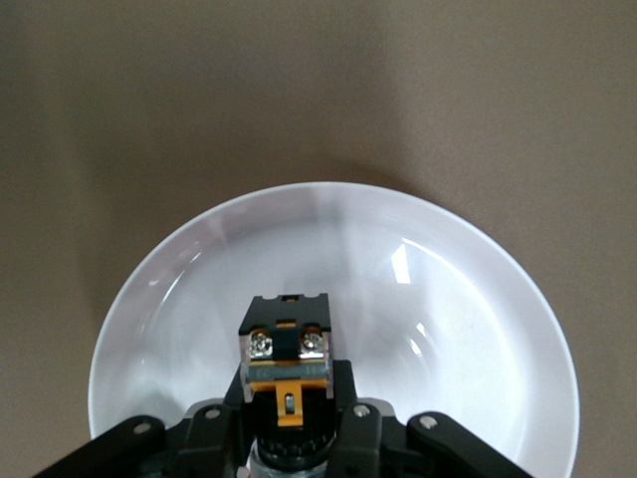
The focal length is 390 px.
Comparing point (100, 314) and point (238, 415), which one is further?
point (100, 314)

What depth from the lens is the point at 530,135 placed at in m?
0.14

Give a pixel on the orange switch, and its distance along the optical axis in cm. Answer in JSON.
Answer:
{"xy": [287, 358], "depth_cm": 11.5}

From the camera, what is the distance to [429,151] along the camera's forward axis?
0.15m

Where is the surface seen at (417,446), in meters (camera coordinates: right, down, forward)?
(0.026, 0.056, 0.103)

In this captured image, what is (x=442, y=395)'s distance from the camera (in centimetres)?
15.5

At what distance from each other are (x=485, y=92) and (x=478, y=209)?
0.143 feet

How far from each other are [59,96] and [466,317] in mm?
180

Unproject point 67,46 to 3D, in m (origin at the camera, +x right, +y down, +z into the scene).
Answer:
(-0.097, -0.074, 0.145)

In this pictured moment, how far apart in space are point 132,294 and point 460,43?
0.501 feet

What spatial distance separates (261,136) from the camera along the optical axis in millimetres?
147

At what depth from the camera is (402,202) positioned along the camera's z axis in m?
0.14

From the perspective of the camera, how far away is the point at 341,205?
0.14 m

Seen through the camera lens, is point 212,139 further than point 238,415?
Yes

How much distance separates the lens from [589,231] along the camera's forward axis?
0.15 m

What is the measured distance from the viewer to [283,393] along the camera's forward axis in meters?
0.11

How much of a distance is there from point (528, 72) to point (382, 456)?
0.454 ft

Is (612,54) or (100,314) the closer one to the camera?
(612,54)
